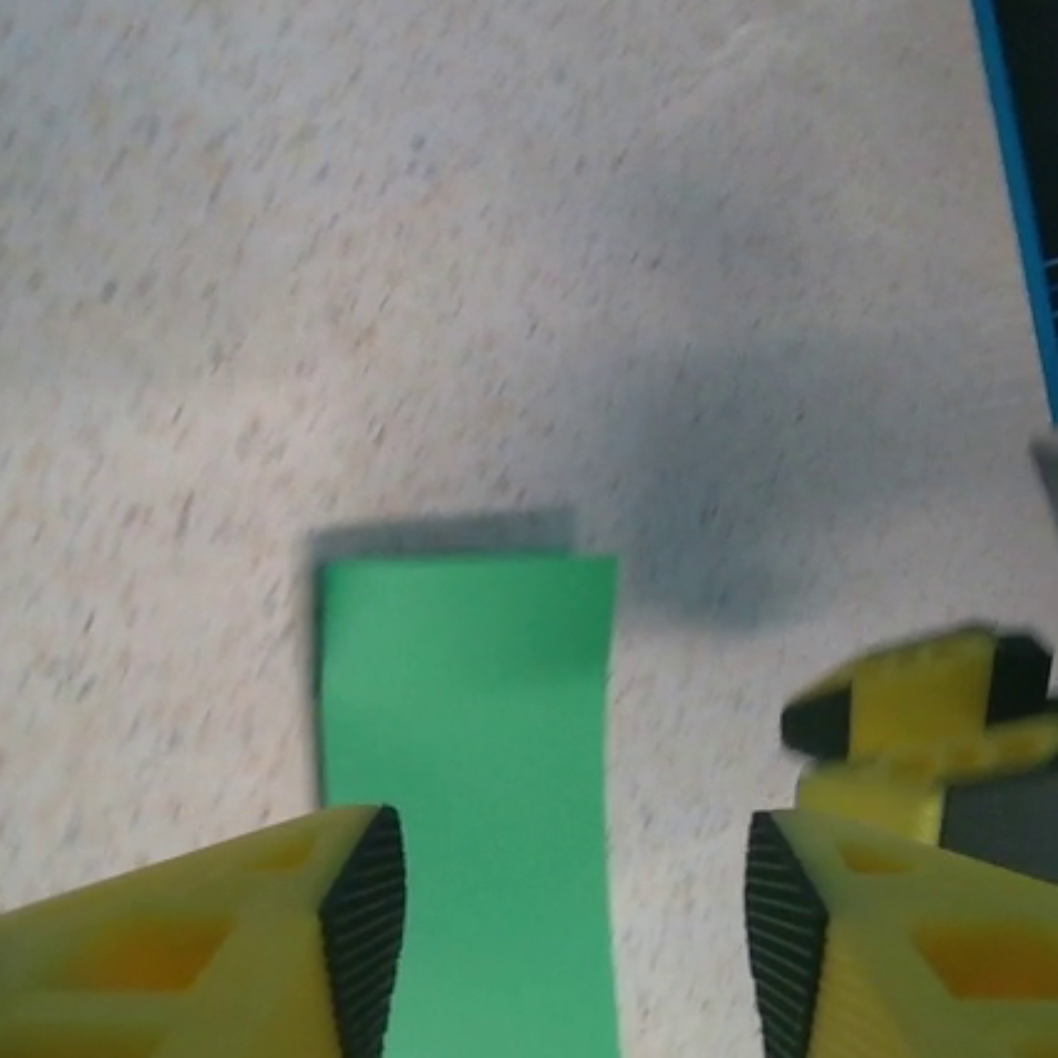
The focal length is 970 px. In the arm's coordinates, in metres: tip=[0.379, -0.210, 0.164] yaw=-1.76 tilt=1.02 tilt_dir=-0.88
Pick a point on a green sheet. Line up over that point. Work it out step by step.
Green sheet: at (465, 664)
Spot straight below the gripper: (53, 790)
Offset right in the picture ≈ 0.101 m
Offset up in the picture ≈ 0.032 m
Picture right, in the arm's axes = (cos(yaw), sin(yaw)) = (cos(-1.76), sin(-1.76)) = (-0.188, -0.982)
Picture up, in the arm's axes = (-sin(yaw), cos(yaw)) = (0.982, -0.188)
Move = offset right * picture right + offset up * picture up = 0.101 * (-0.188, -0.982) + 0.032 * (0.982, -0.188) = (0.012, -0.105) m
Target = tip + move = (0.379, -0.210) + (0.012, -0.105) = (0.391, -0.315) m
Length of the move = sqrt(0.012^2 + (-0.105)^2) = 0.106 m
Lined up to begin with (within 0.02 m)? 0.106 >= 0.02, so no
